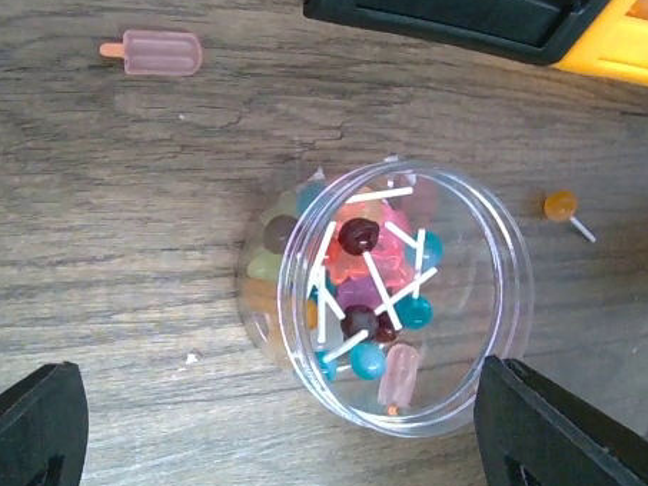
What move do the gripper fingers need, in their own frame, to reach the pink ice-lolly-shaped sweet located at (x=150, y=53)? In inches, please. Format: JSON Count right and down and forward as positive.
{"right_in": -1.8, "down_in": -1.3, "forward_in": 5.1}
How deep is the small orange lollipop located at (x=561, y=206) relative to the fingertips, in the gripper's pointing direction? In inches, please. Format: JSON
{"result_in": 6.9}
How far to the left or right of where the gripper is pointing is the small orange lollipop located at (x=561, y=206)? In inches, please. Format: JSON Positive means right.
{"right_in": 5.4}
